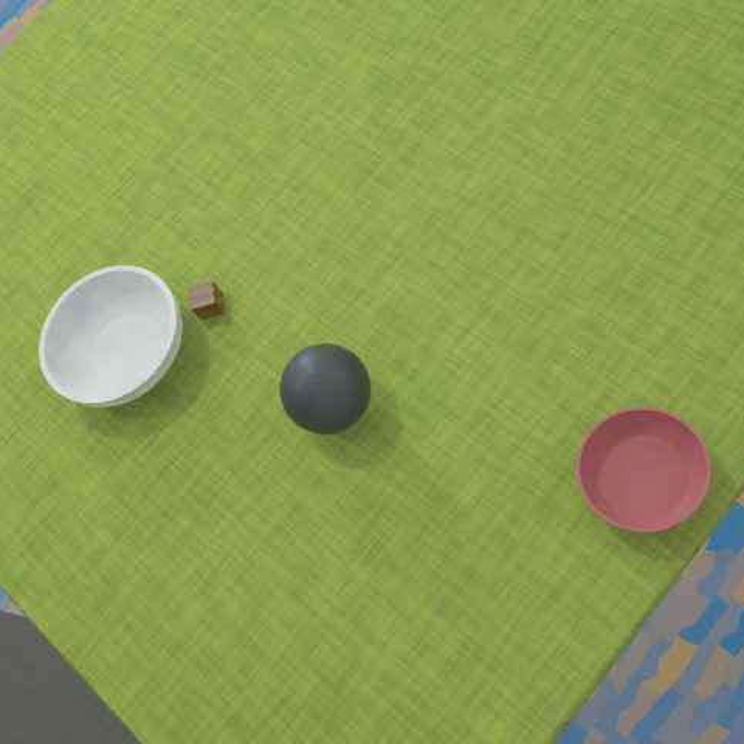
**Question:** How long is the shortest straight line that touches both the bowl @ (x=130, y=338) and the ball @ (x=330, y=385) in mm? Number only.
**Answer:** 100

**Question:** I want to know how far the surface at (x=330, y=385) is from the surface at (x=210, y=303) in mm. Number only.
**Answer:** 159

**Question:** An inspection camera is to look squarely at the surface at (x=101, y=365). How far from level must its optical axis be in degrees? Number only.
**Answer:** 89

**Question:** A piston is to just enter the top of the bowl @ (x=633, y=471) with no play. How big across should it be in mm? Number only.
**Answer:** 81

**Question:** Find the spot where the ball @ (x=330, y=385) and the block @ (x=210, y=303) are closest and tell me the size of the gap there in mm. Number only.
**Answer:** 101

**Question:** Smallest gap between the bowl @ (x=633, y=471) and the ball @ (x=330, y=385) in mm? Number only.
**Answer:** 154

